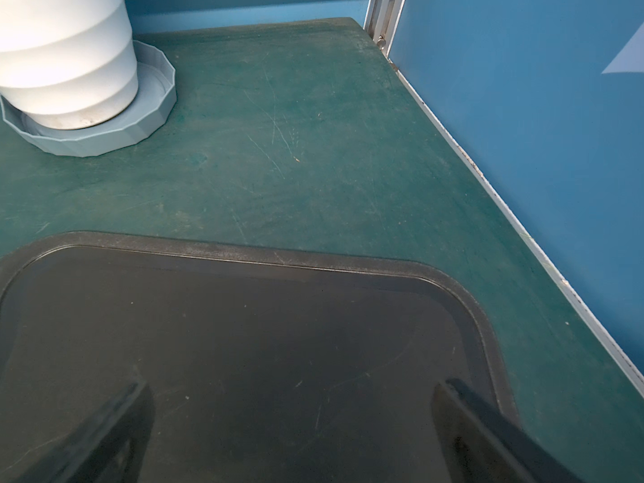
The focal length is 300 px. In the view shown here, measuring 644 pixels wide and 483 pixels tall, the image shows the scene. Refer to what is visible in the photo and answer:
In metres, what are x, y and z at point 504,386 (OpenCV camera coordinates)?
(0.099, 0.075, 0.183)

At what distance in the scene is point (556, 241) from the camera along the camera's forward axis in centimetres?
27.7

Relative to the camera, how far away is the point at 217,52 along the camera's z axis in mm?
331

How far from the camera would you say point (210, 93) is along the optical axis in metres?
0.288

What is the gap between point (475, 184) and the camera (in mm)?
270

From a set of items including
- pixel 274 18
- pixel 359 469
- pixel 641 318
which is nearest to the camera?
pixel 359 469

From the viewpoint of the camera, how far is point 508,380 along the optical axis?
18.5 cm

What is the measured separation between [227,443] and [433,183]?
228mm

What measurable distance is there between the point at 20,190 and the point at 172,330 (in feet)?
0.523

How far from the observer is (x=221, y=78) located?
30.4 cm

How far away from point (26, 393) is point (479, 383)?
0.239 metres

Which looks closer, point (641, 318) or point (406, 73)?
point (641, 318)

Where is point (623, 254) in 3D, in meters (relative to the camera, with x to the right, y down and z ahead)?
(0.208, 0.008, 0.241)

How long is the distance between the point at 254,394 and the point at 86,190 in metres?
0.183

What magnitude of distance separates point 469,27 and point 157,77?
309 millimetres

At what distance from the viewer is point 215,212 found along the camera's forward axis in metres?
0.213

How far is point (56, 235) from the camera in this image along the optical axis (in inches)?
7.08

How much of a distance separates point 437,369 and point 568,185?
183 millimetres

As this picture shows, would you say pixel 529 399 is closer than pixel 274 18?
Yes

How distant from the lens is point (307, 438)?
0.494ft

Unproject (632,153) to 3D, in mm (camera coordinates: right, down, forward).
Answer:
(201, -54, 226)

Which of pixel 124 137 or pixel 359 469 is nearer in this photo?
pixel 359 469

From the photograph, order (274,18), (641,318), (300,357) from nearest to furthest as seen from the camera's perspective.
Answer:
(300,357), (641,318), (274,18)
